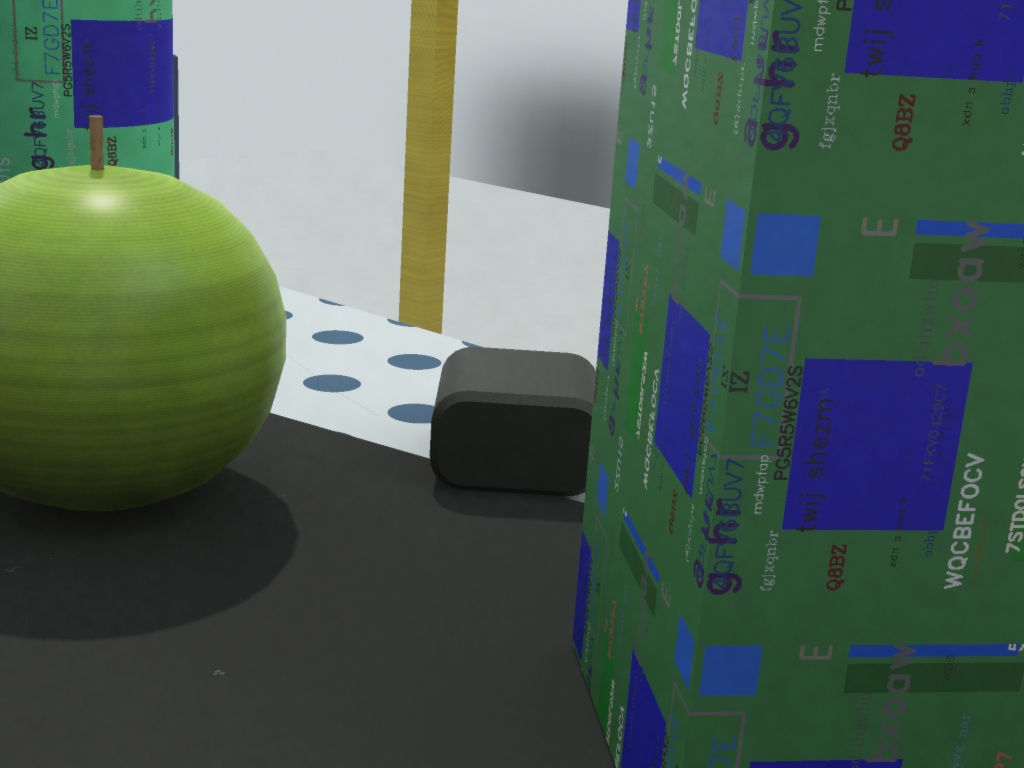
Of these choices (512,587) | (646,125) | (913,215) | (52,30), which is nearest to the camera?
(913,215)

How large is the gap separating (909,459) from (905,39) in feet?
0.151

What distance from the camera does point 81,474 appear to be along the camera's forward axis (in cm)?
24.5

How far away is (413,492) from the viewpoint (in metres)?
0.290

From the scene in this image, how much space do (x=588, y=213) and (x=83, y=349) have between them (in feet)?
17.134

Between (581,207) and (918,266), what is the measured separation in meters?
5.429

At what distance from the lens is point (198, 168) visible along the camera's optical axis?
19.131ft

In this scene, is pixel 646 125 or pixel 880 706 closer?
pixel 880 706

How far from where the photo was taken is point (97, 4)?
0.350m

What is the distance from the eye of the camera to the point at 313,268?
4.168 meters

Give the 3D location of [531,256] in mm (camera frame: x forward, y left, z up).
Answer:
(4545, -66, 433)

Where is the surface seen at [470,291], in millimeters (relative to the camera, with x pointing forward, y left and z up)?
(4015, 125, 278)

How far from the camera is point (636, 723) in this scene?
0.598 ft

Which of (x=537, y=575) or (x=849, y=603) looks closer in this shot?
(x=849, y=603)

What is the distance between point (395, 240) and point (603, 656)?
177.14 inches

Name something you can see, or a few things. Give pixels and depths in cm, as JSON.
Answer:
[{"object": "charger", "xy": [513, 421], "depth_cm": 28.6}]

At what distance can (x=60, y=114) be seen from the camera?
1.160 feet

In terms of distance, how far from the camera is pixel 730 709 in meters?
0.158
